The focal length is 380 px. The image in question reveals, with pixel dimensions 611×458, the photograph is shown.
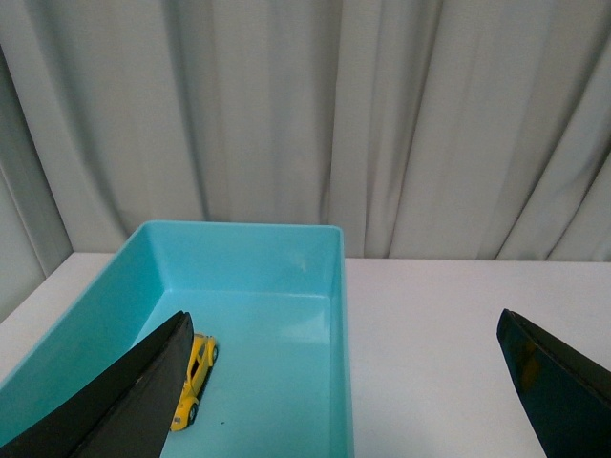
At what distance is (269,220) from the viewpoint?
531mm

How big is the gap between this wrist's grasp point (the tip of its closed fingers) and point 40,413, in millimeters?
301

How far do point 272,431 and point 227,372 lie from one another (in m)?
0.08

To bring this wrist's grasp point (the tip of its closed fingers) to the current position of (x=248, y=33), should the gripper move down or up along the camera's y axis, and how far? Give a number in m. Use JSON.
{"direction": "up", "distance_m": 0.231}

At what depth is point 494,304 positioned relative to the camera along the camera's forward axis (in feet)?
1.59

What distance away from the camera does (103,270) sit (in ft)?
1.22

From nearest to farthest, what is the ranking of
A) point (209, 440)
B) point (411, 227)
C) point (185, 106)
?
1. point (209, 440)
2. point (185, 106)
3. point (411, 227)

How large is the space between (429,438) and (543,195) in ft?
1.14

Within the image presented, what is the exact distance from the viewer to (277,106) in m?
0.44

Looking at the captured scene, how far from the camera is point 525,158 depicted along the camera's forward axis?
1.580 feet

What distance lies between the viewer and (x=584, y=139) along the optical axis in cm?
44.8

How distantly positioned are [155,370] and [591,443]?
0.285ft

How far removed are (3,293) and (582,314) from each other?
28.09 inches

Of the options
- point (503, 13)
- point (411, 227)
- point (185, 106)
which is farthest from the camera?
point (411, 227)

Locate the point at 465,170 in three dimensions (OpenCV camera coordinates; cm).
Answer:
(20.0, -8.0, 47.4)

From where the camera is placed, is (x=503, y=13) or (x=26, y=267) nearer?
(x=503, y=13)

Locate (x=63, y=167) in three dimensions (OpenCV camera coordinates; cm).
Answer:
(-30.8, -8.5, 48.1)

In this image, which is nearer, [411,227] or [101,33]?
[101,33]

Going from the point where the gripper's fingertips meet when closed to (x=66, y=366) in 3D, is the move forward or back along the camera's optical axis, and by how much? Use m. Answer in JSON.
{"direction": "forward", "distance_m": 0.211}

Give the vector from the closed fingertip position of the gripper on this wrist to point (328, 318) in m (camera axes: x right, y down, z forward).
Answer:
(0.019, 0.078, 0.352)

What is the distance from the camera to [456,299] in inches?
19.47

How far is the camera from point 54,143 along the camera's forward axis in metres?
0.46

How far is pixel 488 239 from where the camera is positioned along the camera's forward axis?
549mm

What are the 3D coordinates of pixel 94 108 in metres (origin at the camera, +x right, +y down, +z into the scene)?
(-0.253, -0.152, 0.454)

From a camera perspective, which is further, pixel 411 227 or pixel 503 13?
pixel 411 227

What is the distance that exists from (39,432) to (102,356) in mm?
346

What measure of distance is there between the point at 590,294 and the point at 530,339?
0.53 m
